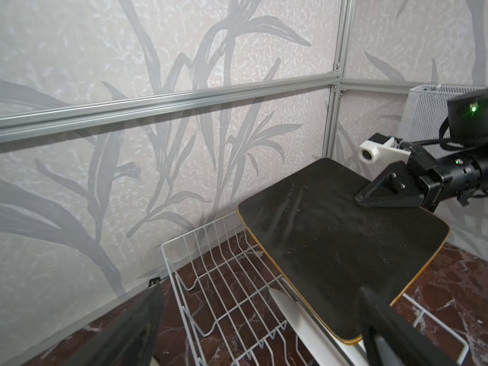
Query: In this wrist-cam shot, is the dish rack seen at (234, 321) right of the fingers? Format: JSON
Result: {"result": false}
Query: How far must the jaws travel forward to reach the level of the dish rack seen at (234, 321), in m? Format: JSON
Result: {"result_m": 0.204}
